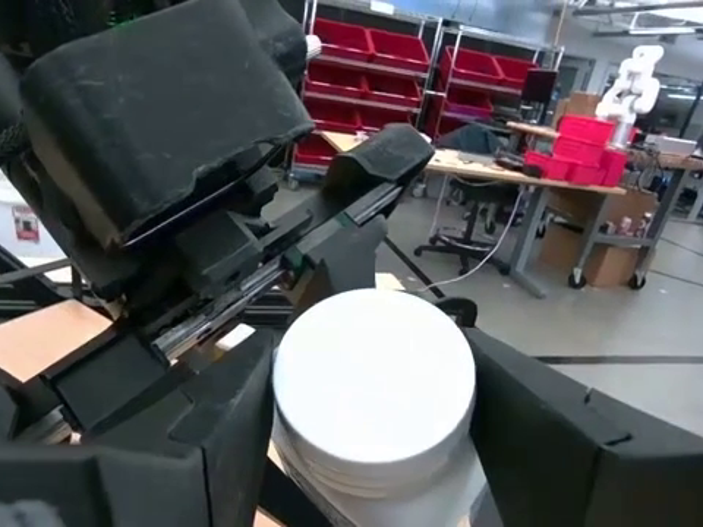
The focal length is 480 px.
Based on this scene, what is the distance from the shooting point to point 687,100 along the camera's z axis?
4320 millimetres

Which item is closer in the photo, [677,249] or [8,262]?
[8,262]

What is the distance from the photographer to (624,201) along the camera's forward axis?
336.8 centimetres

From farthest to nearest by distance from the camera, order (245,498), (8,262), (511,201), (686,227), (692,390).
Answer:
(686,227) > (511,201) > (692,390) > (8,262) > (245,498)

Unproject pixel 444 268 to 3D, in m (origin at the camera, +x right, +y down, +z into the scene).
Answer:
(0.584, 0.033, 3.068)

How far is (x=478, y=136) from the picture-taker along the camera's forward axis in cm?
300.6

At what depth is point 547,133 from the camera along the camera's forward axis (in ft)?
9.274

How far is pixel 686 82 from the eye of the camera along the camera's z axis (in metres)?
4.323

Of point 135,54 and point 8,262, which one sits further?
point 8,262

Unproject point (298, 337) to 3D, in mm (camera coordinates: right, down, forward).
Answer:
(-11, 15, 93)

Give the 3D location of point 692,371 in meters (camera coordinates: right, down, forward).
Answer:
(1.760, 0.559, 2.568)

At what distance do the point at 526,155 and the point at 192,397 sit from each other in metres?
3.012

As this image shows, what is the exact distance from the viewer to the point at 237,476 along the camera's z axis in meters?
0.073

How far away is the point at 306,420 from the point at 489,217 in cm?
345.3

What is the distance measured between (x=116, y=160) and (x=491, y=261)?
3344 millimetres

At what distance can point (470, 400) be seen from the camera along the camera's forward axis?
8.3 cm

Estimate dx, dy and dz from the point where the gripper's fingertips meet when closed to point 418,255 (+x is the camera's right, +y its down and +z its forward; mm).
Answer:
(432, -72, 3076)

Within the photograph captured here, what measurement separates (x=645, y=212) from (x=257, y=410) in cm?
394.0

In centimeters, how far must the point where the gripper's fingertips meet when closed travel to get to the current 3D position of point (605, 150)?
329.2

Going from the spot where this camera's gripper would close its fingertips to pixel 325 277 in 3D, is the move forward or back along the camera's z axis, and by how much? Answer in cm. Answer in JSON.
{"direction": "forward", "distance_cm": 4.8}

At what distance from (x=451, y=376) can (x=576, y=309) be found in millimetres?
3161

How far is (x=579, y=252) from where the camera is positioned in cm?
334.0

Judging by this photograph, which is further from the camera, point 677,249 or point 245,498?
point 677,249

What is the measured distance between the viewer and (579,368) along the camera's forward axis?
234.9 cm

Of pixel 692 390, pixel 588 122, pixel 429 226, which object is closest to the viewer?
pixel 692 390

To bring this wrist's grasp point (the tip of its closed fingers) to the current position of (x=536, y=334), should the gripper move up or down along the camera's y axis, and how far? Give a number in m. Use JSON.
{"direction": "down", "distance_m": 0.352}

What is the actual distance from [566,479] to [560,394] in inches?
0.48
